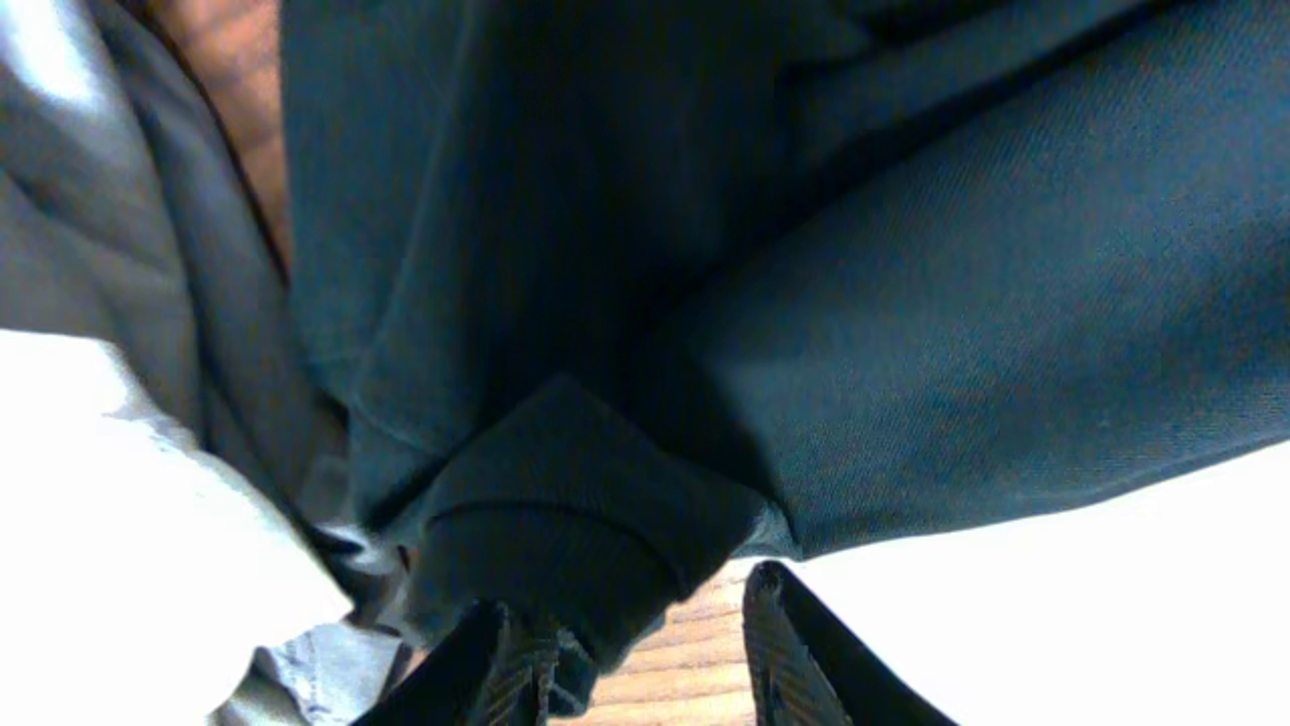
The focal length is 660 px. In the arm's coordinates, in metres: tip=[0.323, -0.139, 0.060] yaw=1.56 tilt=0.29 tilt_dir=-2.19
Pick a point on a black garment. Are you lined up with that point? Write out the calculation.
Black garment: pixel (996, 349)
Spot straight below the gripper: (702, 455)
Gap right in the image: about 0.056 m
Gap up in the image: about 0.028 m
Image right, in the arm's axes = (cos(yaw), sin(yaw)) = (cos(1.56), sin(1.56)) = (0.011, 1.000)
Image up, in the arm's axes = (-sin(yaw), cos(yaw)) = (-1.000, 0.011)
Move = gap right * image right + gap up * image up = 0.056 * (0.011, 1.000) + 0.028 * (-1.000, 0.011) = (-0.027, 0.056) m
New position = tip + move = (0.323, -0.139) + (-0.027, 0.056) = (0.296, -0.083) m
Distance to move = sqrt((-0.027)^2 + 0.056^2) = 0.062 m
Lined up (within 0.02 m)? 0.062 >= 0.02, so no
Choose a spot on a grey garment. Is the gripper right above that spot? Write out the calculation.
Grey garment: pixel (136, 263)
Spot straight below the gripper: (702, 455)
Gap right in the image: about -0.126 m
Gap up in the image: about 0.039 m
Image right, in the arm's axes = (cos(yaw), sin(yaw)) = (cos(1.56), sin(1.56)) = (0.011, 1.000)
Image up, in the arm's axes = (-sin(yaw), cos(yaw)) = (-1.000, 0.011)
Move = gap right * image right + gap up * image up = -0.126 * (0.011, 1.000) + 0.039 * (-1.000, 0.011) = (-0.040, -0.126) m
New position = tip + move = (0.323, -0.139) + (-0.040, -0.126) = (0.283, -0.265) m
Distance to move = sqrt((-0.040)^2 + (-0.126)^2) = 0.132 m
Lined up (within 0.02 m)? 0.132 >= 0.02, so no
